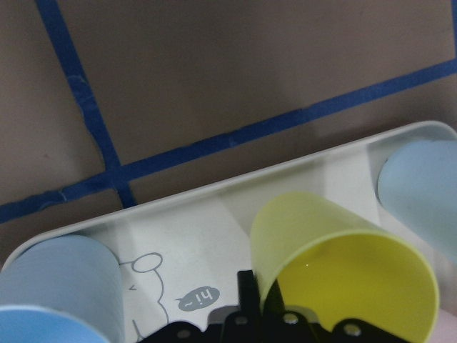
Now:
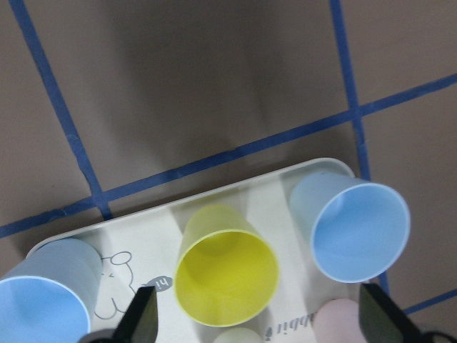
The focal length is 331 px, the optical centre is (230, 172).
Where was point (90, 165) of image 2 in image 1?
[104, 124]
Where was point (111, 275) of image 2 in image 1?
[132, 287]
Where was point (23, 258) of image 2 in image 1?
[0, 265]
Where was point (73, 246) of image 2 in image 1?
[80, 246]
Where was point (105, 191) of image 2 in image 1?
[125, 164]
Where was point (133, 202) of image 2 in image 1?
[166, 181]
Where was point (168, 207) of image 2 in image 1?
[216, 189]
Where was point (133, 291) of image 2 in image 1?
[164, 309]
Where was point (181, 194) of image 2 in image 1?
[233, 170]
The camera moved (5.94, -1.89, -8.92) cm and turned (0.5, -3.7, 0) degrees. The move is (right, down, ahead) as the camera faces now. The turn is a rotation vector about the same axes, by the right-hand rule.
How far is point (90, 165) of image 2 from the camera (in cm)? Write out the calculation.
In image 1: (104, 124)
Lens distortion: small
With the camera's turn undone = (104, 124) rotated by (-0.5, 3.7, 0) degrees = (128, 128)
Parallax in x = 128 - 90 = 38 px
Pixels from centre = 128 - 230 = -102 px
Depth = (focal length · move right - pixels from centre · move ahead) / parallax = (331 · 5.94 - (-102) · (-8.92)) / 38 = (1966.14 - 909.84) / 38 = 1056.3 / 38 = 27.8 cm
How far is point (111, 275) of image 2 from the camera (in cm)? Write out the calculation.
In image 1: (132, 287)
Lens distortion: small
With the camera's turn undone = (132, 287) rotated by (-0.5, 3.7, 0) degrees = (155, 288)
Parallax in x = 155 - 111 = 44 px
Pixels from centre = 155 - 230 = -75 px
Depth = (focal length · move right - pixels from centre · move ahead) / parallax = (331 · 5.94 - (-75) · (-8.92)) / 44 = (1966.14 - 669) / 44 = 1297.14 / 44 = 29.5 cm
